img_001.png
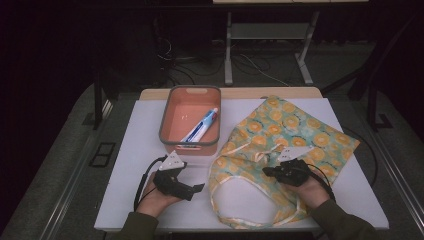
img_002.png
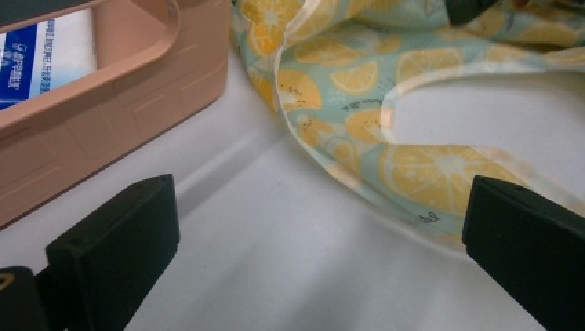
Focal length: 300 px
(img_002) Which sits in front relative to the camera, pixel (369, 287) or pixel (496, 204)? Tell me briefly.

Between pixel (369, 287) and pixel (496, 204), the one that comes first in depth is pixel (496, 204).

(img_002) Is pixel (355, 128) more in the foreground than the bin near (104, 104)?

No

